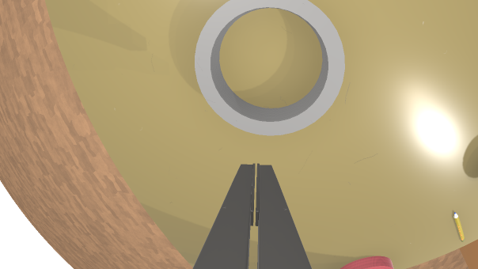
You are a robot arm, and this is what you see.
Question: How big a vertical shift, in the gripper frame, aims the gripper at the pen @ <458, 227>?
1: up 16.2 centimeters
2: down 16.2 centimeters
Answer: 2: down 16.2 centimeters

Question: For the fingers to point straight at pixel <404, 200>, how much horizontal and vertical travel is needed?
1: right 16.1 centimeters, up 10.3 centimeters
2: left 16.1 centimeters, up 10.3 centimeters
3: right 16.1 centimeters, down 10.3 centimeters
4: left 16.1 centimeters, down 10.3 centimeters
Answer: 3: right 16.1 centimeters, down 10.3 centimeters

Question: What is the current distance between the fingertips and the roll of tape @ <256, 114>?
1: 6.8 centimeters
2: 11.2 centimeters
Answer: 1: 6.8 centimeters

Question: Gripper-frame vertical error to pixel <408, 81>?
1: down 2.7 centimeters
2: up 2.7 centimeters
Answer: 2: up 2.7 centimeters

